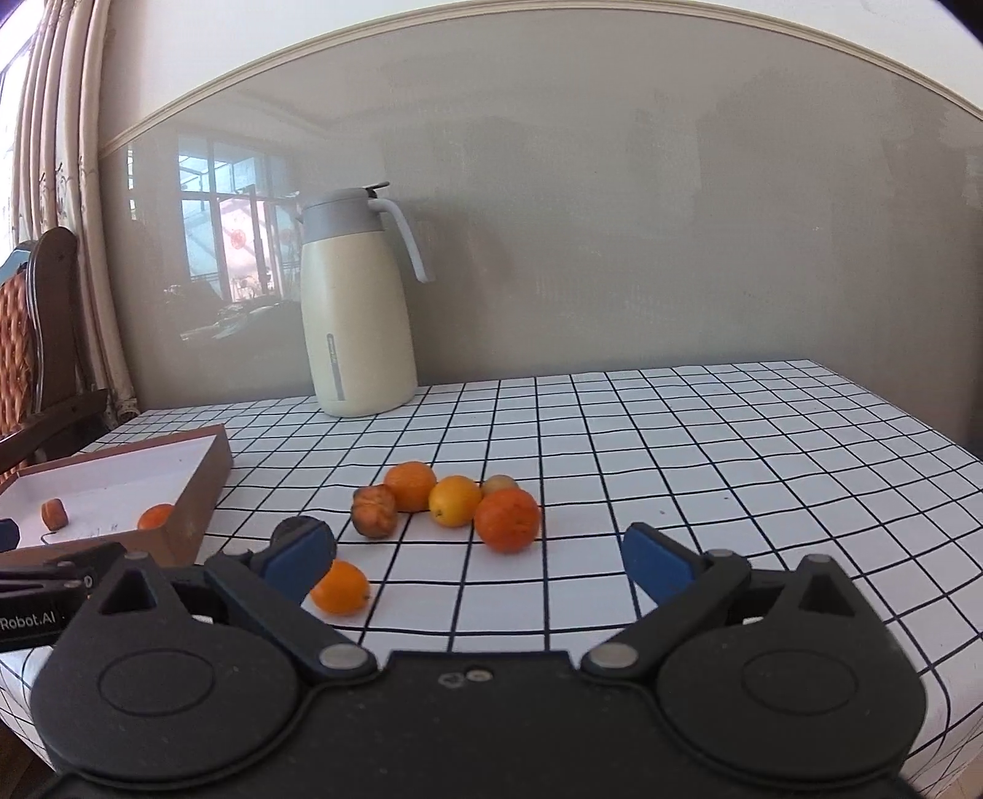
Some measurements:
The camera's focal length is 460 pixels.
The orange at x=507, y=517 — how wide is it in reality? I need it in cm.
Answer: Just about 3.9 cm.
Where along the depth axis is the small brown fruit at x=373, y=503, counting from the camera? I need it in cm.
Answer: About 29.3 cm from the camera.
How far back from the lens is the orange at x=507, y=517? I need it in cm.
Answer: The orange at x=507, y=517 sits about 26.0 cm away.
What's the spatial distance between the orange at x=507, y=517 and the small brown fruit at x=373, y=503? I need it in cm.
Answer: ~9.1 cm
